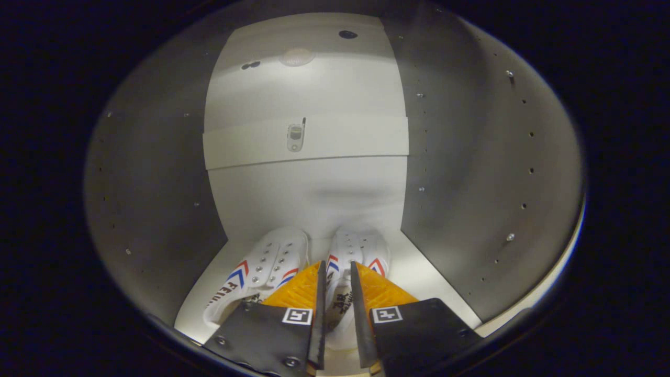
1. depth check: the white back panel at (309, 199) vs the cabinet floor at (419, 277), which is farther
white back panel
2. Tell me the distance from the viewpoint to the small metal fitting at (296, 136). Measure in millimetres. Number only.
233
3. What distance is the point at (282, 188) from the camera at? Measure in millimetres. Number only.
258
4. What is the depth value of the point at (296, 176)? Measure in millimetres. Number only.
254
5. What's the distance to the point at (206, 269) from the camera position? Measure in millimetres. Number only.
177
6. How far from the camera would you say the point at (448, 220) is? Measure in millimetres. Number only.
174
7. what depth is the point at (290, 234) at
Measure in millimetres. Number only.
261
